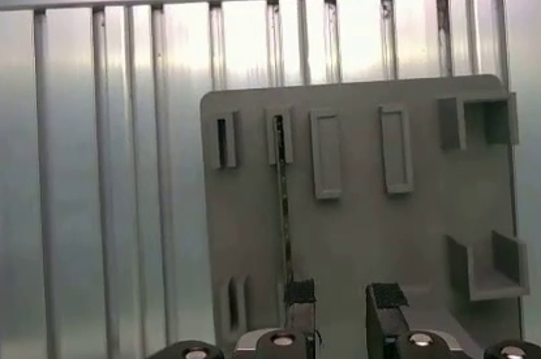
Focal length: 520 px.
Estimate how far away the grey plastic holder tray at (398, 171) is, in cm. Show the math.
Actual size: about 20.5 cm
Edge pixels: (212, 252), (514, 233)
Apparent size = sqrt((514 - 212)^2 + (252 - 233)^2) = 303 px
Distance = focal length * actual size / apparent size = 520 * 20.5 / 303 = 35.2 cm
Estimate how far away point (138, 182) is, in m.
0.350
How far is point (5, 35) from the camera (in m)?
0.350
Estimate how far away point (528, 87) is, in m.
0.365
